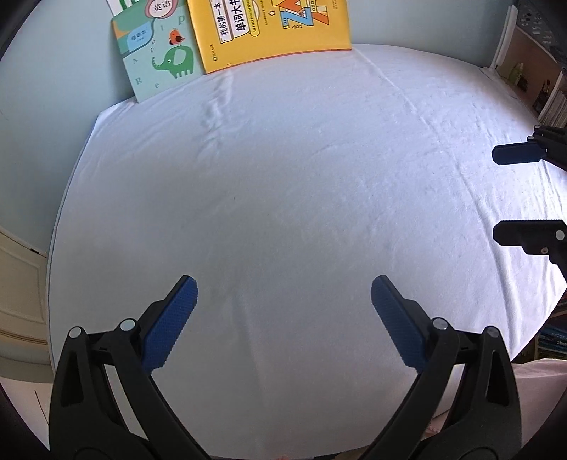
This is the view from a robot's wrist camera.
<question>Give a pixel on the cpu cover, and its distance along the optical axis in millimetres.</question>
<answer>I can't see the cpu cover here.</answer>
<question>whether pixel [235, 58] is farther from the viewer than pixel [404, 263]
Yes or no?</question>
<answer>Yes.</answer>
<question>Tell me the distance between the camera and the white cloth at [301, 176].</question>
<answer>Around 229 millimeters.</answer>
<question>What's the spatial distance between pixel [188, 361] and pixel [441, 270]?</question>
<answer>I get 260 millimeters.</answer>
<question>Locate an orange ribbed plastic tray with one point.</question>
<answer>I'd need a view that shows the orange ribbed plastic tray, and this one doesn't.</answer>
